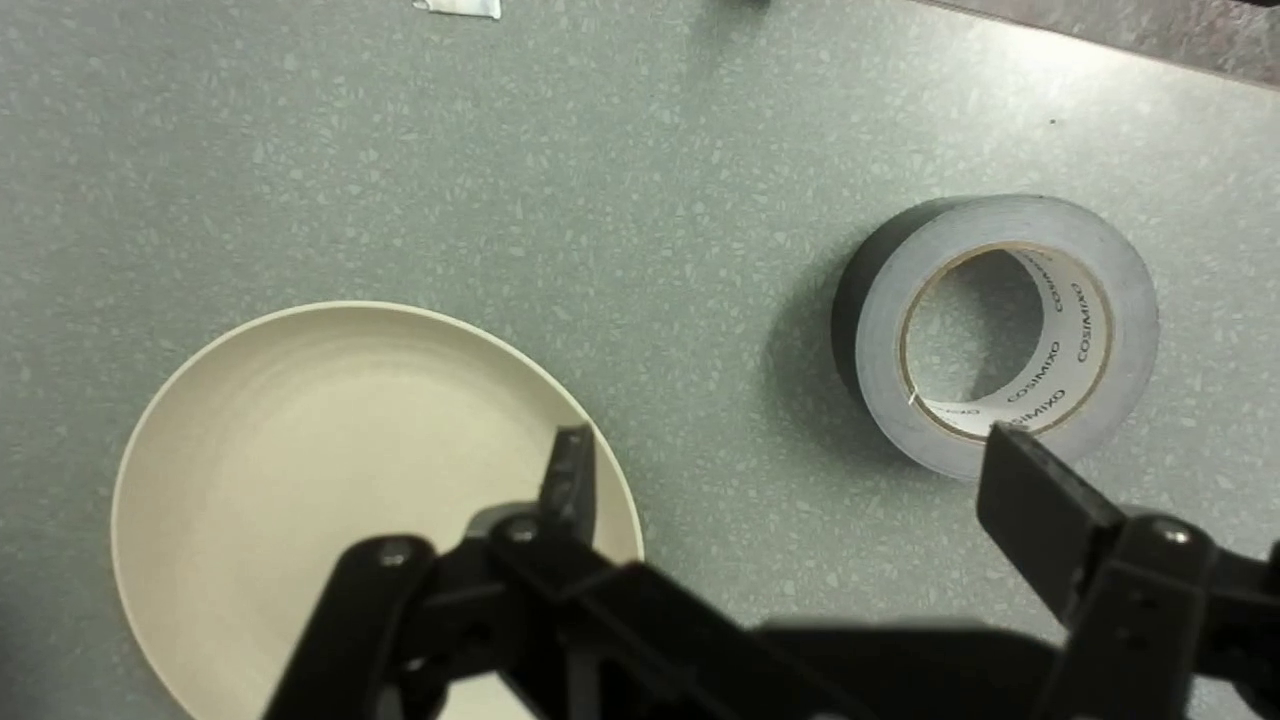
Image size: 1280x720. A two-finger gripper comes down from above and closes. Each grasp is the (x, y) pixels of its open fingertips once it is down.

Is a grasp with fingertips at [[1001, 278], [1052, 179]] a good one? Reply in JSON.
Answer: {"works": true}

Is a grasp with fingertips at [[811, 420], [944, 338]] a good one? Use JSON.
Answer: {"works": true}

